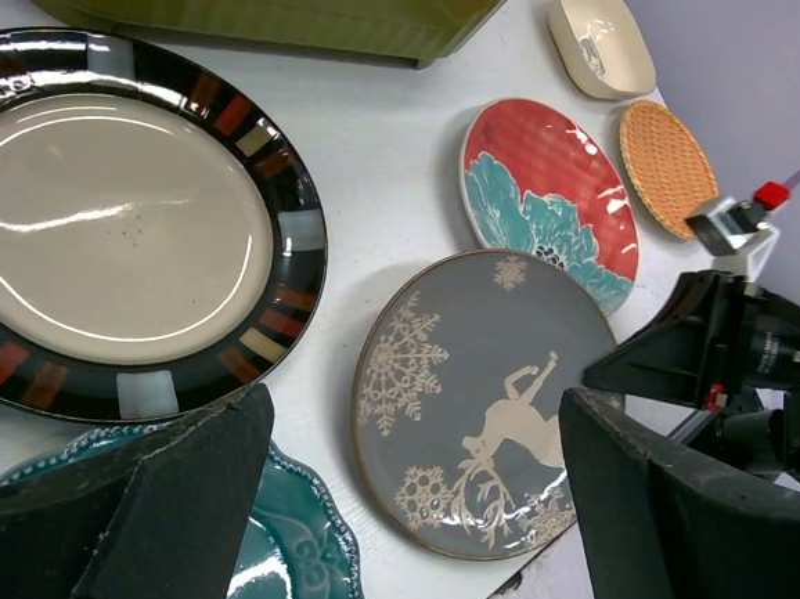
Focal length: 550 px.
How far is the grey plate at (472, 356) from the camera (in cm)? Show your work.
True size ≈ 21.1 cm
Edge pixels: (440, 551), (510, 252)
Size in the image = √((510 - 440)² + (551 - 252)²) = 307 px
Depth = focal length × true size / size in the image = 550 × 21.1 / 307 = 37.8 cm
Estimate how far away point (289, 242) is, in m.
0.34
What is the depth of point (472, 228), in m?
0.46
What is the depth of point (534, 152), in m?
0.51
